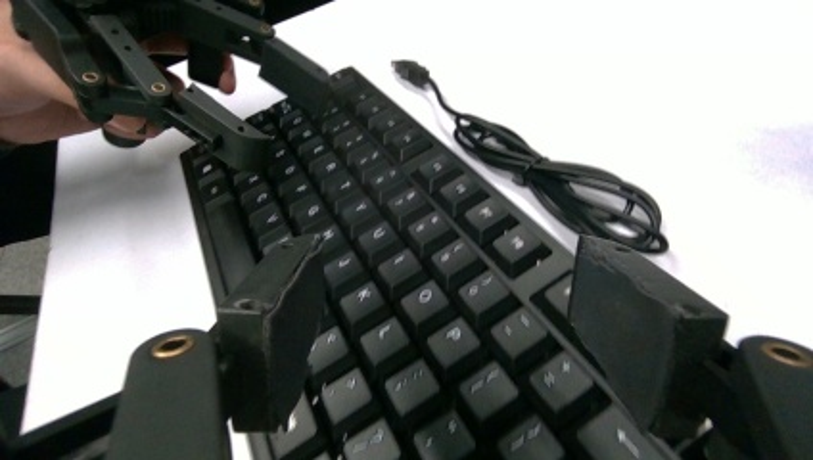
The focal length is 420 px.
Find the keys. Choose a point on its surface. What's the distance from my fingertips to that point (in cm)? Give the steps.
Where the fingertips would meet: pixel (439, 254), depth ≈ 11.2 cm
Keys: pixel (426, 229), depth ≈ 17.0 cm
Ahead = object depth - fingertip depth = 17.0 - 11.2 = 5.8 cm
Right of the fingertips ≈ 0.0 cm
Down from the fingertips ≈ -0.7 cm
Straight-line distance = √(ahead² + right² + down²) = √(5.8² + 0.0² + (-0.7)²) = 5.8 cm
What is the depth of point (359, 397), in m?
0.132
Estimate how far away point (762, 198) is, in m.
0.172
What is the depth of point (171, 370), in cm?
5.7
